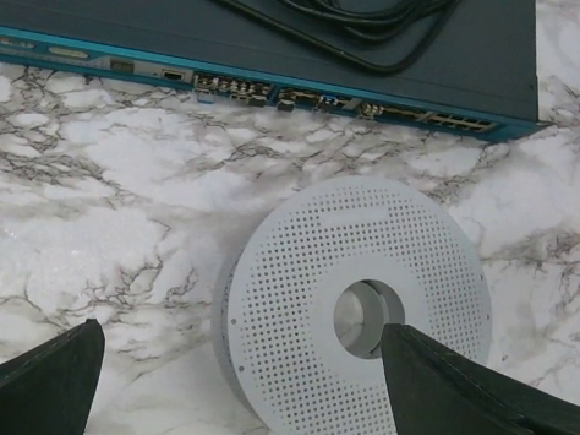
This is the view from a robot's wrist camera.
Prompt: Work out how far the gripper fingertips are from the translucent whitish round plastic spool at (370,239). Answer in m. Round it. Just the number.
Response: 0.20

